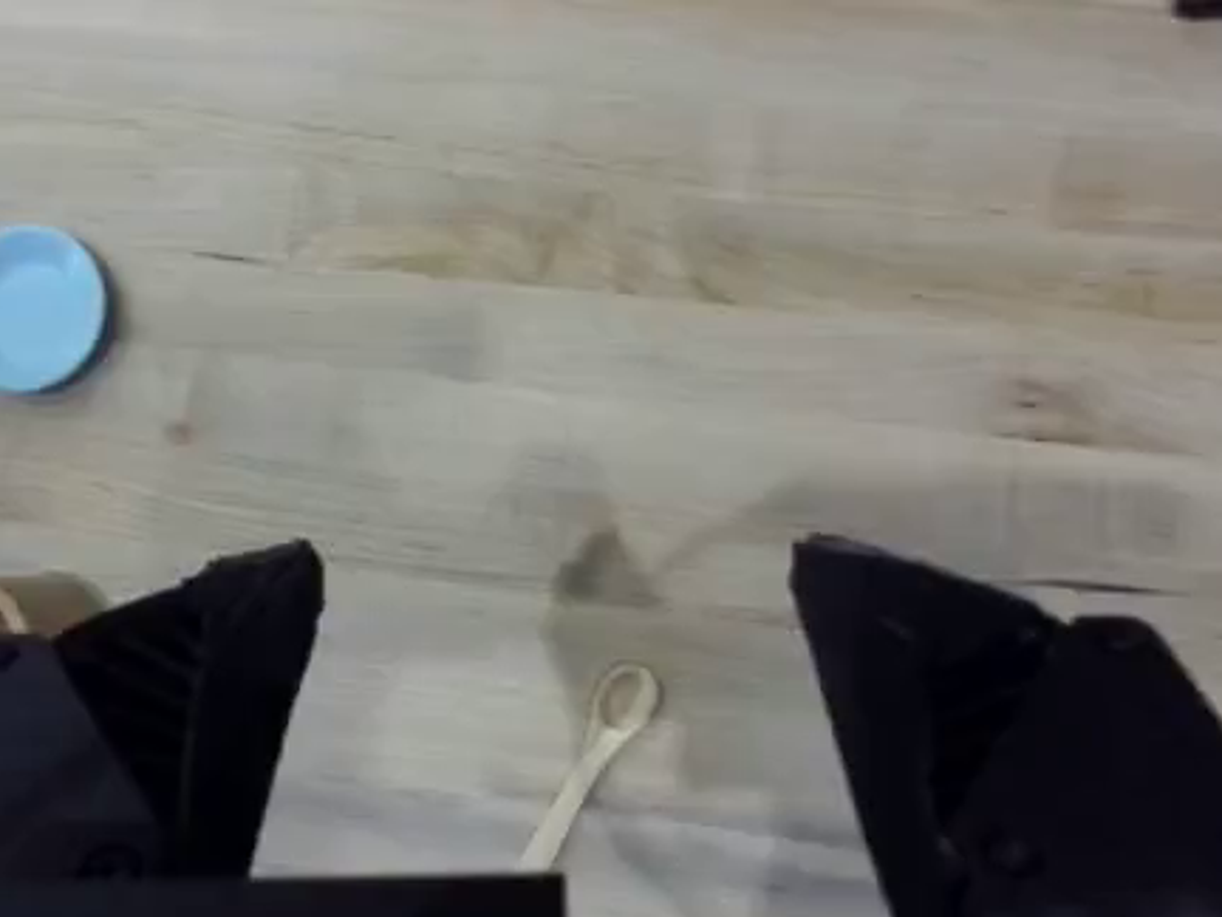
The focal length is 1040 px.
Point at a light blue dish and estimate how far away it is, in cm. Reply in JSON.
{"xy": [24, 295], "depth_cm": 49.1}
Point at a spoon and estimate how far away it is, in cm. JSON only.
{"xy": [629, 694], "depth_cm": 44.9}
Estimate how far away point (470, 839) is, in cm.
45.5
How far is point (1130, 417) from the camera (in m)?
0.433
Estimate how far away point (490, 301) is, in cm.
46.8
